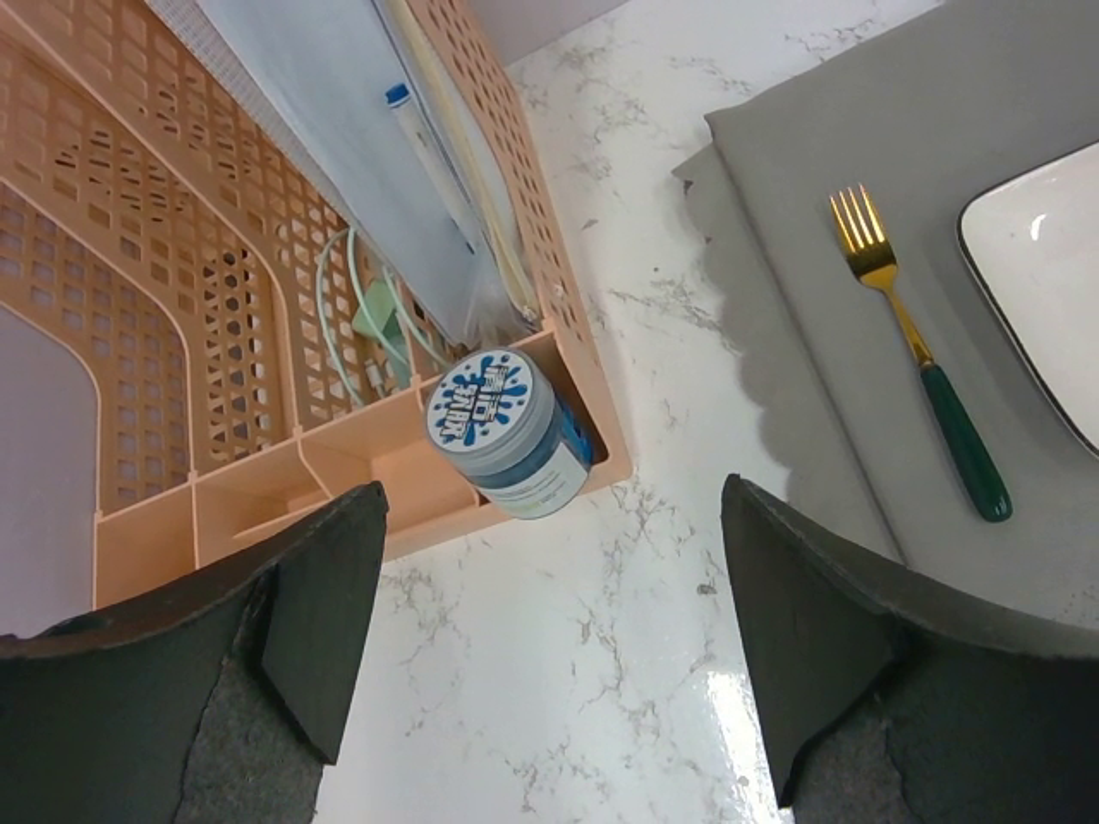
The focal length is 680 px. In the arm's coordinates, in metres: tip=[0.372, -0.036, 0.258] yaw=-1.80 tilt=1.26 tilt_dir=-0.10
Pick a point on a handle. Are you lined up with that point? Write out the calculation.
Handle: at (974, 464)
Where the gripper would land if it went straight down: (727, 594)
Offset right in the picture ≈ 0.125 m
Offset up in the picture ≈ 0.055 m
Picture right, in the arm's axes = (cos(yaw), sin(yaw)) = (cos(-1.80), sin(-1.80)) = (-0.227, -0.974)
Picture up, in the arm's axes = (-sin(yaw), cos(yaw)) = (0.974, -0.227)
Move = offset right × picture right + offset up × picture up = 0.125 × (-0.227, -0.974) + 0.055 × (0.974, -0.227) = (0.025, -0.134) m
Target = tip + move = (0.372, -0.036) + (0.025, -0.134) = (0.397, -0.170) m
Length of the move = √(0.025² + (-0.134)²) = 0.136 m
Lined up (within 0.02 m)? 0.136 ≥ 0.02, so no
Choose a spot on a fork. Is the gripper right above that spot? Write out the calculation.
Fork: at (868, 249)
Where the gripper would land if it went straight down: (727, 594)
Offset right in the picture ≈ 0.096 m
Offset up in the picture ≈ 0.180 m
Picture right, in the arm's axes = (cos(yaw), sin(yaw)) = (cos(-1.80), sin(-1.80)) = (-0.227, -0.974)
Picture up, in the arm's axes = (-sin(yaw), cos(yaw)) = (0.974, -0.227)
Move = offset right × picture right + offset up × picture up = 0.096 × (-0.227, -0.974) + 0.180 × (0.974, -0.227) = (0.154, -0.134) m
Target = tip + move = (0.372, -0.036) + (0.154, -0.134) = (0.526, -0.170) m
Length of the move = √(0.154² + (-0.134)²) = 0.204 m
Lined up (within 0.02 m)? 0.204 ≥ 0.02, so no
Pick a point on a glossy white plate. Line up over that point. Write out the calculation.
Glossy white plate: at (1027, 232)
Where the gripper would land if it went straight down: (727, 594)
Offset right in the picture ≈ 0.167 m
Offset up in the picture ≈ 0.166 m
Picture right, in the arm's axes = (cos(yaw), sin(yaw)) = (cos(-1.80), sin(-1.80)) = (-0.227, -0.974)
Picture up, in the arm's axes = (-sin(yaw), cos(yaw)) = (0.974, -0.227)
Move = offset right × picture right + offset up × picture up = 0.167 × (-0.227, -0.974) + 0.166 × (0.974, -0.227) = (0.124, -0.200) m
Target = tip + move = (0.372, -0.036) + (0.124, -0.200) = (0.496, -0.236) m
Length of the move = √(0.124² + (-0.200)²) = 0.235 m
Lined up to begin with (within 0.02 m)? 0.235 ≥ 0.02, so no
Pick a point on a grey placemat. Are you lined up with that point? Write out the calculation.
Grey placemat: at (974, 93)
Where the gripper would land if it went straight down: (727, 594)
Offset right in the picture ≈ 0.165 m
Offset up in the picture ≈ 0.269 m
Picture right, in the arm's axes = (cos(yaw), sin(yaw)) = (cos(-1.80), sin(-1.80)) = (-0.227, -0.974)
Picture up, in the arm's axes = (-sin(yaw), cos(yaw)) = (0.974, -0.227)
Move = offset right × picture right + offset up × picture up = 0.165 × (-0.227, -0.974) + 0.269 × (0.974, -0.227) = (0.225, -0.222) m
Target = tip + move = (0.372, -0.036) + (0.225, -0.222) = (0.597, -0.258) m
Length of the move = √(0.225² + (-0.222)²) = 0.316 m
Lined up (within 0.02 m)? 0.316 ≥ 0.02, so no
